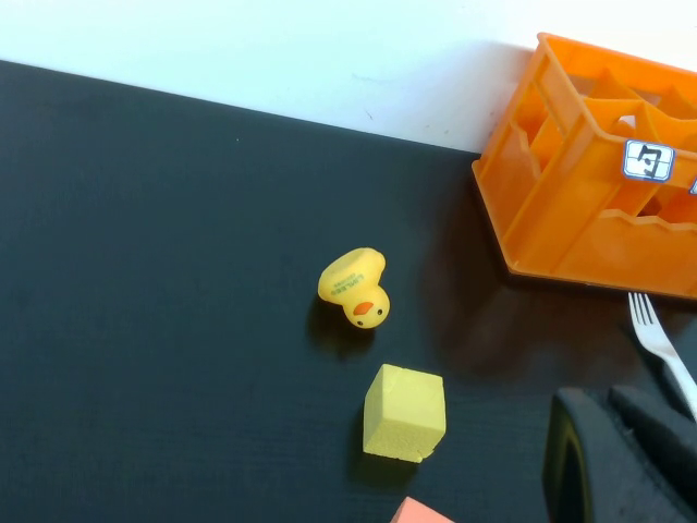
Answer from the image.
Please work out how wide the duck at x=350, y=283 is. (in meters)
0.041 m
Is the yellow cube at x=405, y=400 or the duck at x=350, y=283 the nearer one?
The yellow cube
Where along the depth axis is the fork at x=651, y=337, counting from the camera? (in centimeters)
52.2 cm
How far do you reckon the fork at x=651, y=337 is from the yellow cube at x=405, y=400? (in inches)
10.3 in
